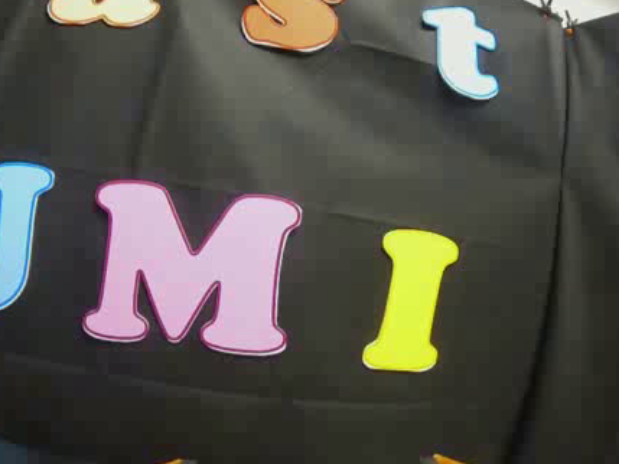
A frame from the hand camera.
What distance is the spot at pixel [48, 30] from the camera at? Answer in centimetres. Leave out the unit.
75.2
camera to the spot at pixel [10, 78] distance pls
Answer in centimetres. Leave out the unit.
73.2
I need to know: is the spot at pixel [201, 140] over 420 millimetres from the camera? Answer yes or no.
Yes.
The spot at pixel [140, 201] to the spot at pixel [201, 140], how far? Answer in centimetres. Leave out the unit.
16.0
